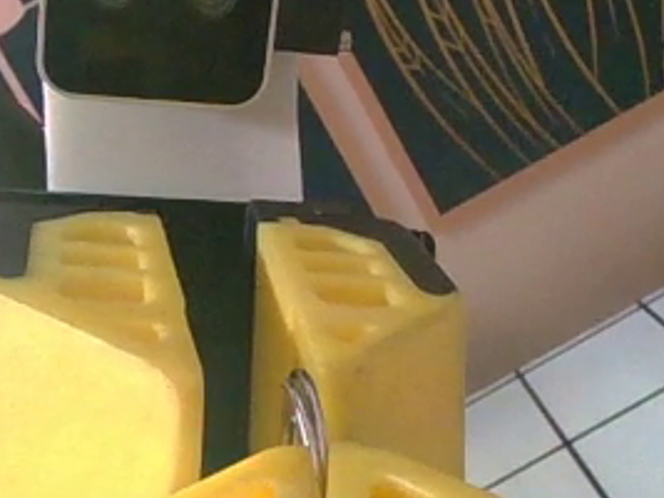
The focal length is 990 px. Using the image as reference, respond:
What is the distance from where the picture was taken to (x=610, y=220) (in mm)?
756

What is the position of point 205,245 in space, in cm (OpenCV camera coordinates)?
(-2.3, -0.1, 17.8)

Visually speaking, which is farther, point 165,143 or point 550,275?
point 550,275

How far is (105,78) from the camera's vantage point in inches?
7.13

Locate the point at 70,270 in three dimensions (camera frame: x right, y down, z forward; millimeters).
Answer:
(-34, 3, 127)

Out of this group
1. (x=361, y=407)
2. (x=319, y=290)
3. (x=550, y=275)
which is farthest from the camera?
(x=550, y=275)

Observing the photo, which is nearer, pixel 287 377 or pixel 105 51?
pixel 287 377

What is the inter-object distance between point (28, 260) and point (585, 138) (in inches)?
25.85

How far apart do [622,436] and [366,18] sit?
32.7 centimetres

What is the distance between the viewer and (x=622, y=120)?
737 mm

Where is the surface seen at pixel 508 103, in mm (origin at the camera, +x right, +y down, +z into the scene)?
(131, -108, 724)

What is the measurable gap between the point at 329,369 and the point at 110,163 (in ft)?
0.316

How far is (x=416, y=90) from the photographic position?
0.715m

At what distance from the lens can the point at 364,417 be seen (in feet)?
0.353

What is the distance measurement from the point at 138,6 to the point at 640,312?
0.589m

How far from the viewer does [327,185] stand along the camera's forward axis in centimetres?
72.6

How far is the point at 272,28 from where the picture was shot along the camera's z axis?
184mm

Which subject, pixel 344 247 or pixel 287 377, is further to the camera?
pixel 344 247

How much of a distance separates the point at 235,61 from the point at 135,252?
0.060 meters

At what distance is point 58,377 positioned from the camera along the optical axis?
0.354ft

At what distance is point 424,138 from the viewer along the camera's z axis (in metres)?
0.724

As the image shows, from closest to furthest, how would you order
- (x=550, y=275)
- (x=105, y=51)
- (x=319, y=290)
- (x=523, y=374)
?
(x=319, y=290), (x=105, y=51), (x=523, y=374), (x=550, y=275)

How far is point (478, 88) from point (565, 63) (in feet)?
0.222
